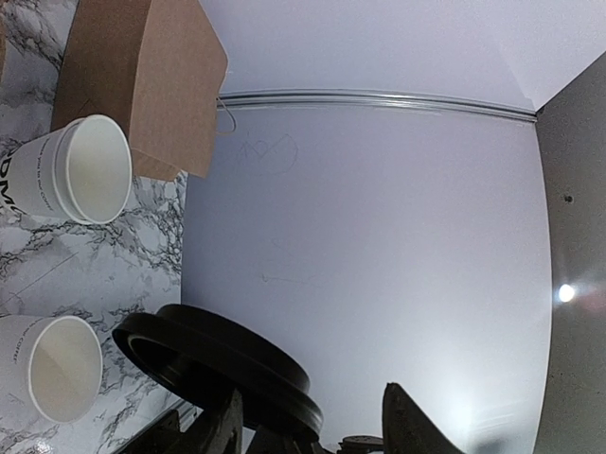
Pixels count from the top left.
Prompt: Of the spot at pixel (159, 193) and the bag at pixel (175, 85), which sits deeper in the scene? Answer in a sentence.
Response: Checking the spot at pixel (159, 193) against the bag at pixel (175, 85), the farther from the camera turns out to be the spot at pixel (159, 193).

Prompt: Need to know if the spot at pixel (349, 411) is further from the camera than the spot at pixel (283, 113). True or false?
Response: False.

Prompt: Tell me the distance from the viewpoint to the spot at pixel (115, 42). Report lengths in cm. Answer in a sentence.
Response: The spot at pixel (115, 42) has a depth from the camera of 25.6 cm.

